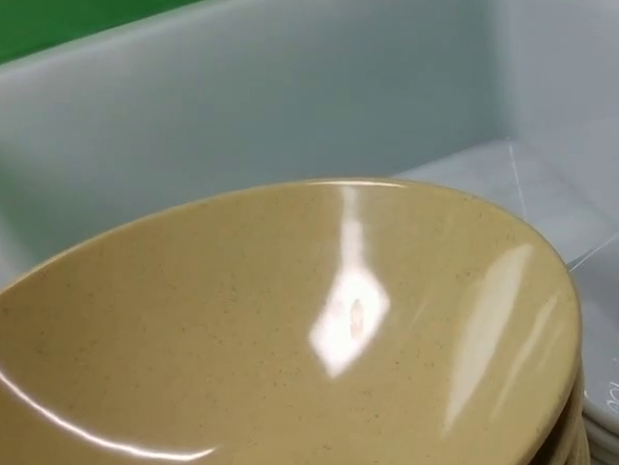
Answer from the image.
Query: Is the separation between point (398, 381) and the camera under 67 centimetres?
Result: yes
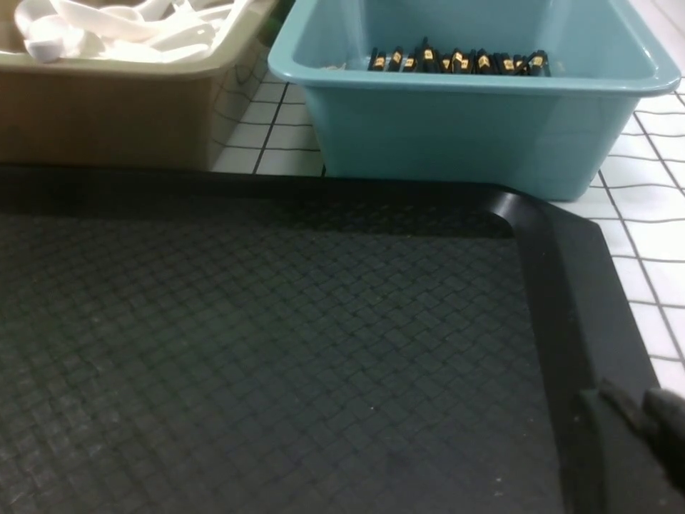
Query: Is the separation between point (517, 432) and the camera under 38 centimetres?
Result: yes
